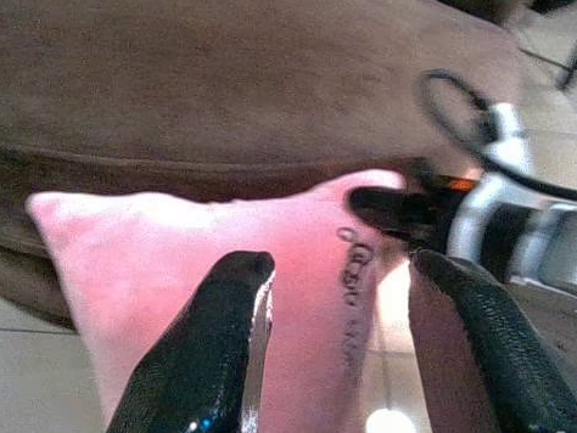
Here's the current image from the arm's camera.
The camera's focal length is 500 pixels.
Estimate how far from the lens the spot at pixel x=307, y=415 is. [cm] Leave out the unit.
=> 38.4
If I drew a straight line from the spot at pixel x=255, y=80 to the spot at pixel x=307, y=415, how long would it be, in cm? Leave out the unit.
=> 26.3
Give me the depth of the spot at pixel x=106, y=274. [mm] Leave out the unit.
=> 340
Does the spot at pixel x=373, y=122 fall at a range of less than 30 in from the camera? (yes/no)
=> Yes
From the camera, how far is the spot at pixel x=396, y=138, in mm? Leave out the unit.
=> 401
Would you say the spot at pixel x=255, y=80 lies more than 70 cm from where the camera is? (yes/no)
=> No
